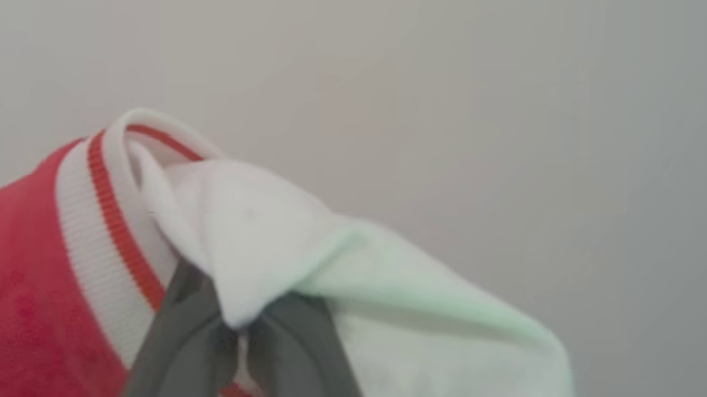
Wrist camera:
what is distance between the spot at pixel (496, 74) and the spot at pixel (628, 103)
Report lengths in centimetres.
Close to 7.4 centimetres.
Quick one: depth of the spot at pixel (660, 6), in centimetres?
It's about 35.5 centimetres away.
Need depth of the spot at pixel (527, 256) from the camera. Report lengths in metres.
It's about 0.425 metres away.
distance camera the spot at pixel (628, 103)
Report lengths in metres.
0.377 metres from the camera.
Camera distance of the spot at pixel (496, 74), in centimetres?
I'd estimate 38.6 centimetres.
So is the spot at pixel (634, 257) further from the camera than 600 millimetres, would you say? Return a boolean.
False
